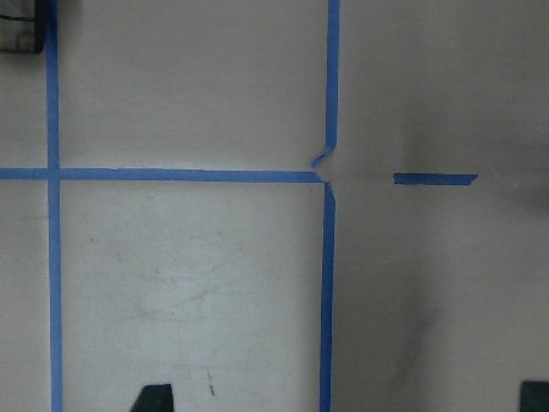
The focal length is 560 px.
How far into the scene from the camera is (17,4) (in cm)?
48.0

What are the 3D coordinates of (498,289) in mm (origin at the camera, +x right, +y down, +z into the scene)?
(201, 75, 500)

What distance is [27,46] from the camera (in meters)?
0.484

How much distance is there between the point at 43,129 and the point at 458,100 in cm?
36.0

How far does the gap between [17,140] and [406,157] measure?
13.28 inches

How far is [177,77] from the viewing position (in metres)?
0.487

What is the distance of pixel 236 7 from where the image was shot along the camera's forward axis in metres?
0.478

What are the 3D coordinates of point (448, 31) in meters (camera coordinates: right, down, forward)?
(0.150, -0.151, 0.474)

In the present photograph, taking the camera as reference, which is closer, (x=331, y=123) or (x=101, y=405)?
(x=331, y=123)

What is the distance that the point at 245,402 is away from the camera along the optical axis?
1.708 ft

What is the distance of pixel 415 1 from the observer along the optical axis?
47.2 cm

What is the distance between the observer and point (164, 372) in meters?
0.519

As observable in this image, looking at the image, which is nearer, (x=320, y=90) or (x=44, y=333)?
(x=320, y=90)

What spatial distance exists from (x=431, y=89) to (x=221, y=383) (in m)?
0.321

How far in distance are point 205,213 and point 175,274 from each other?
6.1 cm

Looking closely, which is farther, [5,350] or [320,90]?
[5,350]

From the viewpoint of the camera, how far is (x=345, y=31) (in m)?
0.477

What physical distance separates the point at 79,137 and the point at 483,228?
1.190ft

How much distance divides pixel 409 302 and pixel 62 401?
32.3 cm

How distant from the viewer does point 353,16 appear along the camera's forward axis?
475 millimetres

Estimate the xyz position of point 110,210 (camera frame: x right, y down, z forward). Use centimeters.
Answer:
(-14.3, 0.3, 50.3)
